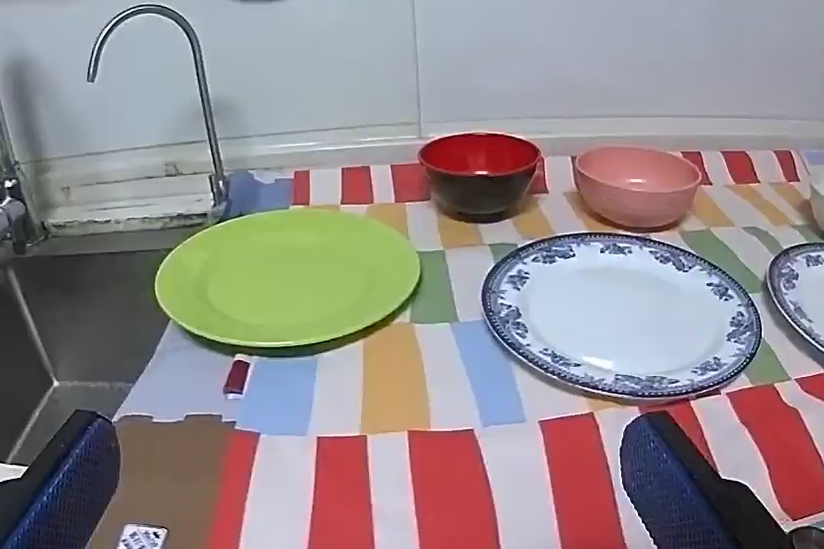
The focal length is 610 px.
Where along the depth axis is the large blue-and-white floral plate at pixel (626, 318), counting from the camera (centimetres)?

40

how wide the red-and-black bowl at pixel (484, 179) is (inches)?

4

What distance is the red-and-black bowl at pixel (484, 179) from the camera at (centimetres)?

50

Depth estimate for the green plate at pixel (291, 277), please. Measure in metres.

0.48

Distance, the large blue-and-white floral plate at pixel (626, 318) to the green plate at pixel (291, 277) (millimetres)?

259

